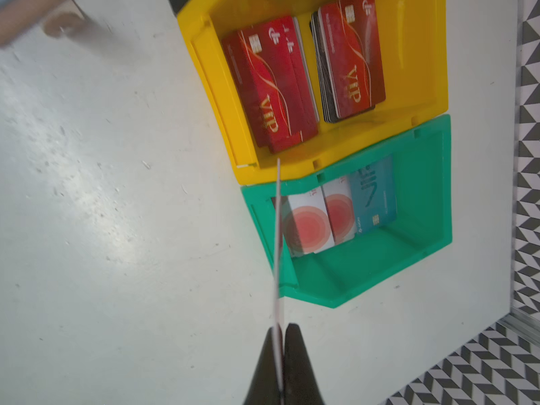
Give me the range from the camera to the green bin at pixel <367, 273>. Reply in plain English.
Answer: It's 23.2 cm away.
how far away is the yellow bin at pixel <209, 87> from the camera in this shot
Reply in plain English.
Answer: The yellow bin at pixel <209, 87> sits about 17.4 cm away.
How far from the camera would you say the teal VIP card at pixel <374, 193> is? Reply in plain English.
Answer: The teal VIP card at pixel <374, 193> sits about 27.3 cm away.
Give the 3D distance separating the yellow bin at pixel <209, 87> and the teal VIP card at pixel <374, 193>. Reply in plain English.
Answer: Estimated: 20.9 cm.
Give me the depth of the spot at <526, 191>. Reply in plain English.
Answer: It's 36.7 cm away.
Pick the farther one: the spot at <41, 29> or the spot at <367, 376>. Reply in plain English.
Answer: I think the spot at <367, 376>.
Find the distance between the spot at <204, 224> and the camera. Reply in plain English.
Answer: Roughly 24.0 cm.
